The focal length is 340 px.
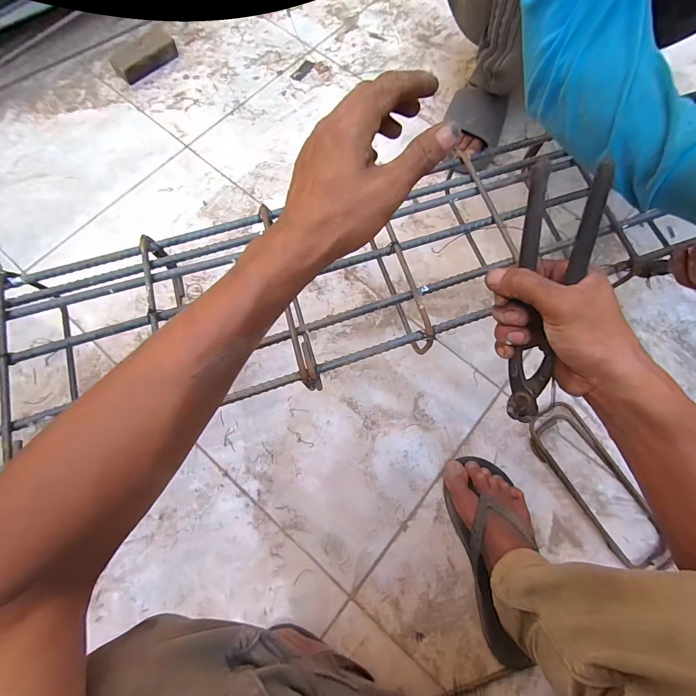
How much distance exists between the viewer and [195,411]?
8.32 inches

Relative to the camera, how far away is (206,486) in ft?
1.742

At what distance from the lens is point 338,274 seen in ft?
2.114

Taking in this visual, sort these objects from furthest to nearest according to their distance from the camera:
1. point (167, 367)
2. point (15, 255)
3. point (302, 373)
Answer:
point (15, 255)
point (302, 373)
point (167, 367)

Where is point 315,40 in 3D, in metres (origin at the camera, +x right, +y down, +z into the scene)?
(-0.079, -0.746, 0.815)

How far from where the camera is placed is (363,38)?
815 millimetres

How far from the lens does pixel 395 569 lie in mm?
501

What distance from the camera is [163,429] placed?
192 millimetres

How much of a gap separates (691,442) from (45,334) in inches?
34.49

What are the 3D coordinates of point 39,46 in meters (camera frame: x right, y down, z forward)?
(-0.749, -0.731, 0.814)

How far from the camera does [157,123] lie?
74.2 centimetres

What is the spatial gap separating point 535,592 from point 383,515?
0.768ft

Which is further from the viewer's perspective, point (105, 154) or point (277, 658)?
point (105, 154)

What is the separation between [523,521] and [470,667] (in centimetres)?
20.9

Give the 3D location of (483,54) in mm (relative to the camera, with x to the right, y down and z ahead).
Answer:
(246, -532, 609)

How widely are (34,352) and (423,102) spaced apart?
33.89 inches

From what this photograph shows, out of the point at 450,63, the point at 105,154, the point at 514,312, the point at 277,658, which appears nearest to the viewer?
the point at 277,658

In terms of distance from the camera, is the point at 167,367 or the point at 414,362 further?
the point at 414,362

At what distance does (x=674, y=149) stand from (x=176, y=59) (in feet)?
3.282

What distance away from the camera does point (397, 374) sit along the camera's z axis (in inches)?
23.17

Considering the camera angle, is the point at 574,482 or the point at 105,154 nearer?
the point at 574,482

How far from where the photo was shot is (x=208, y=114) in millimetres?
752

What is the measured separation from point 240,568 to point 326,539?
0.132 m
